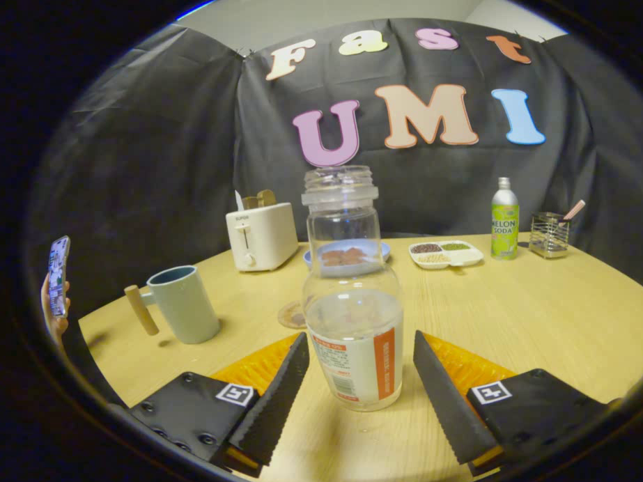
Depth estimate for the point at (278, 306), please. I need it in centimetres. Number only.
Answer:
35.6
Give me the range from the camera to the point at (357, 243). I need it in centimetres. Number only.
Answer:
10.6
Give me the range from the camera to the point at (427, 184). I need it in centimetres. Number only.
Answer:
72.0
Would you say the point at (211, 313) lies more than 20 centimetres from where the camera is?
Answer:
yep
